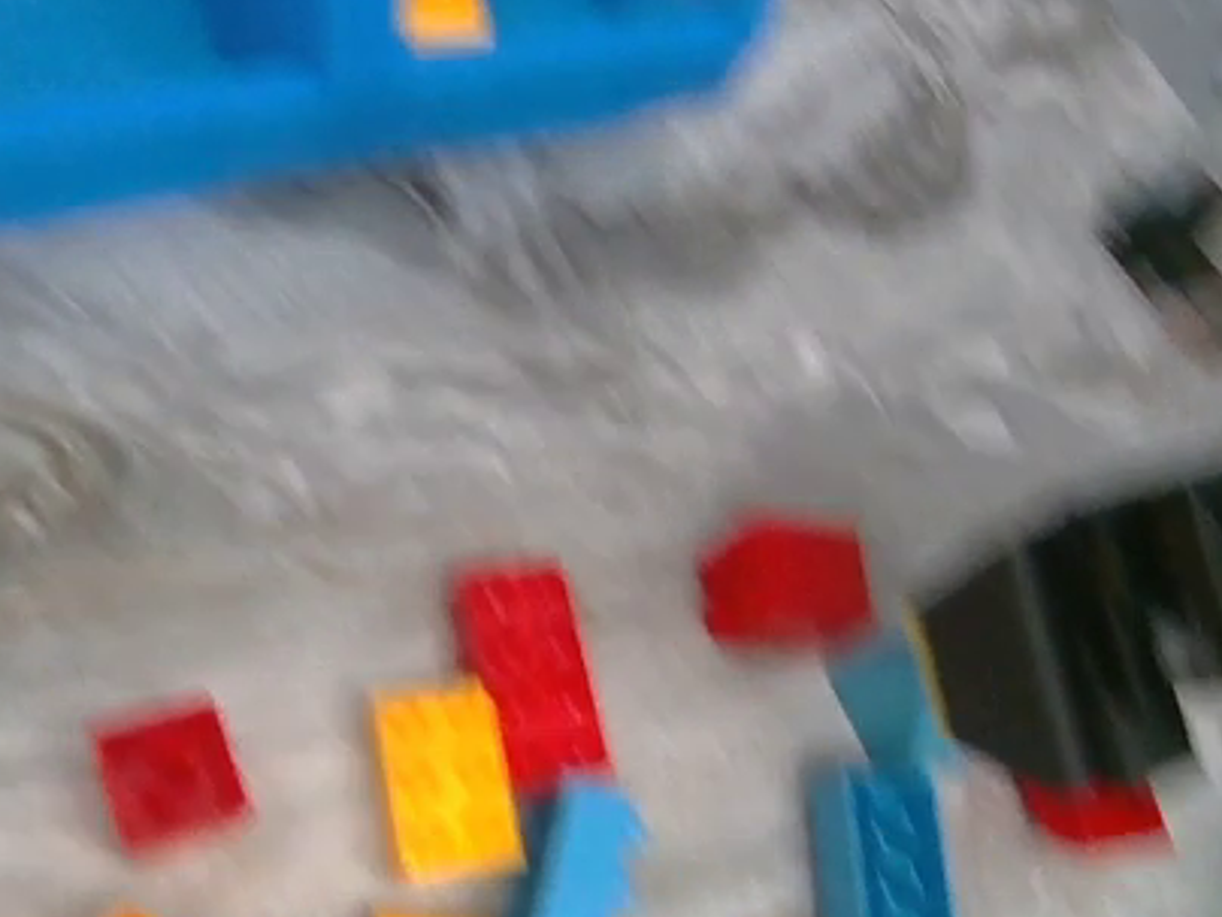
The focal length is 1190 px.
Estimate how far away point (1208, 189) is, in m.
0.229
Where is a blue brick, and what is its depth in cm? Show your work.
Pixel: (881, 894)
Endpoints: (813, 887), (945, 869)
Apparent size = √((945 − 813)² + (887 − 869)²) = 133 px
Physical size ≈ 3.8 cm
Depth = focal length × physical size / apparent size = 1190 × 3.8 / 133 = 34.0 cm
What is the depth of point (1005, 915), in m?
0.369
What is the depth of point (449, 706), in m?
0.321
